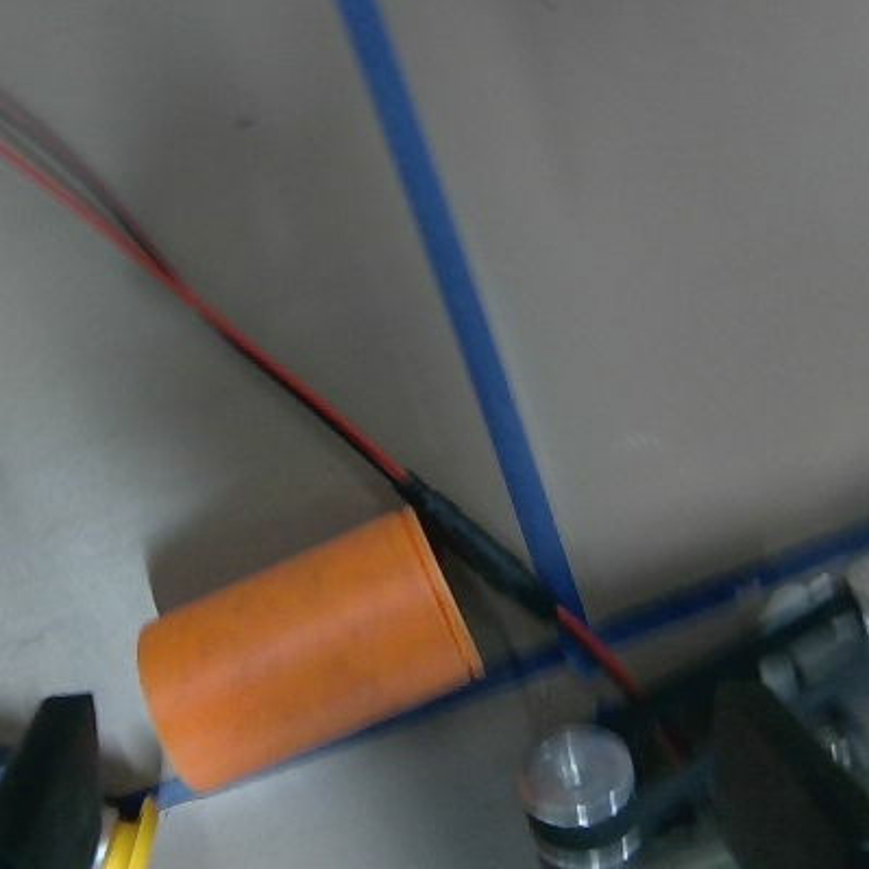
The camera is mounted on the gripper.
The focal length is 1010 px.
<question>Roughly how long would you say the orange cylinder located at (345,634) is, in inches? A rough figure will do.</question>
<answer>about 3 inches</answer>
